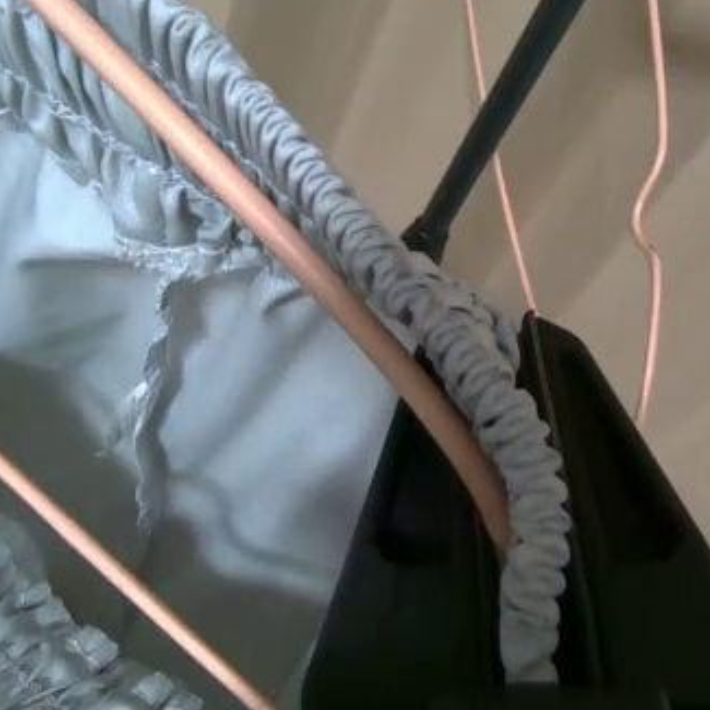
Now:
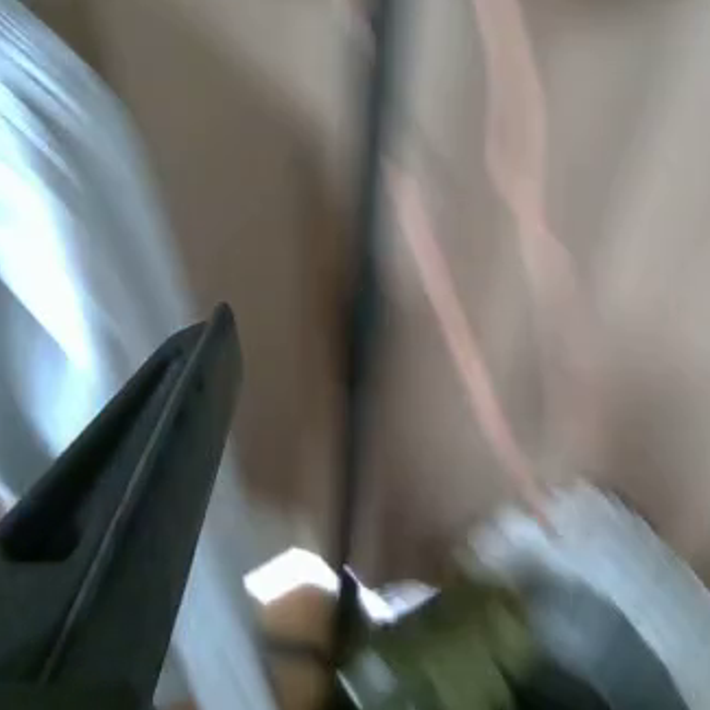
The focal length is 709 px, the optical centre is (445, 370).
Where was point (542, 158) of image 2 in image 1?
[551, 162]
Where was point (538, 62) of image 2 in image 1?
[576, 80]
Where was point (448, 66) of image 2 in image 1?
[500, 59]
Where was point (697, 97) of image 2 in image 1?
[694, 152]
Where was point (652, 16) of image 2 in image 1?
[680, 74]
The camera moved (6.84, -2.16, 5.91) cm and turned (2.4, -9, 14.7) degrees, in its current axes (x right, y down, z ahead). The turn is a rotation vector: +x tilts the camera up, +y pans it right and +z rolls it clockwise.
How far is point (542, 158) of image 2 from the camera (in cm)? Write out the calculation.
In image 1: (551, 162)
Lens distortion: small
With the camera's turn undone = (551, 162) rotated by (-2.4, 9, -14.7) degrees = (611, 153)
Disparity in x = 611 − 542 = 69 px
Pixels from centre = 611 − 445 = 166 px
Depth = (focal length × move right − pixels from centre × move ahead) / disparity = (709 × 6.84 − 166 × 5.91) / 69 = (4849.56 − 981.06) / 69 = 3868.5 / 69 = 56.1 cm
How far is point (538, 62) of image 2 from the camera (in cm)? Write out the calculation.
In image 1: (576, 80)
Lens distortion: small
With the camera's turn undone = (576, 80) rotated by (-2.4, 9, -14.7) degrees = (614, 67)
Disparity in x = 614 − 538 = 76 px
Pixels from centre = 614 − 445 = 169 px
Depth = (focal length × move right − pixels from centre × move ahead) / disparity = (709 × 6.84 − 169 × 5.91) / 76 = (4849.56 − 998.79) / 76 = 3850.77 / 76 = 50.7 cm
